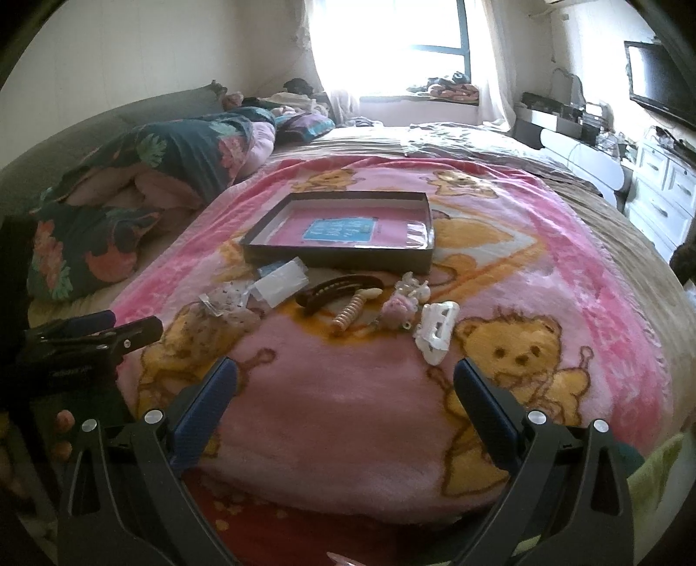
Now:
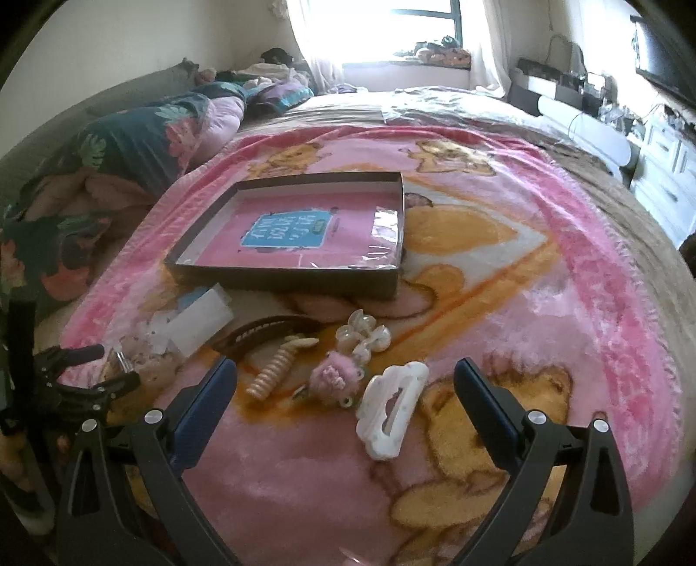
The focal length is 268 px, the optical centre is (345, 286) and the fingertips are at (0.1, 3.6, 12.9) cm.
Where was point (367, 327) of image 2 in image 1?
[415, 283]
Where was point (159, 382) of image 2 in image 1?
[245, 325]
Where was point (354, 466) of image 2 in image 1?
[415, 369]
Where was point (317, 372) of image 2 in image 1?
[388, 304]
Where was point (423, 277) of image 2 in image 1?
[446, 262]
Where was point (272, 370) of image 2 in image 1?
[350, 309]
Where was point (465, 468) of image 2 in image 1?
[492, 370]
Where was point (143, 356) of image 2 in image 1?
[231, 305]
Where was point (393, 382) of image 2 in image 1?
[437, 312]
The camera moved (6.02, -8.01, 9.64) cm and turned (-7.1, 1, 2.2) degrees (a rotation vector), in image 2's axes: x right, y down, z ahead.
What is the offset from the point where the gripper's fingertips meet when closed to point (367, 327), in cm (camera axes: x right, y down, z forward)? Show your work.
In image 1: (415, 283)
Lens distortion: small
Corrected for the turn = (415, 283) rotated by (7.1, -1, -2.2) degrees = (410, 247)
Parallax in y = 247 - 327 = -80 px
Pixels from centre = 247 - 286 = -39 px
Depth = (focal length * move down - pixels from centre * move ahead) / parallax = (268 * (-8.01) - (-39) * 9.64) / (-80) = (-2146.68 - (-375.96)) / (-80) = -1770.72 / (-80) = 22.1 cm
Right of the camera = (x - centre x) * depth / focal length = (367 - 345) * 22.1 / 268 = 1.8 cm
Down from the camera = (y - centre y) * depth / focal length = (327 - 286) * 22.1 / 268 = 3.4 cm
Offset = (right, down, depth) - fingertips = (1.8, 3.4, 22.1) - (0.1, 3.6, 12.9) = (1.7, -0.2, 9.2) cm
Between the fingers? no
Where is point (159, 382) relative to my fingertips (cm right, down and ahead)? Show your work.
In image 1: (245, 325)
Lens distortion: too large to triangulate
Depth by eye: about 20.2 cm
Right of the camera: about -18.1 cm
Down from the camera: about 9.4 cm
Offset = (right, down, depth) - fingertips = (-18.1, 9.4, 20.2) - (0.1, 3.6, 12.9) = (-18.2, 5.8, 7.3) cm
Between the fingers? no
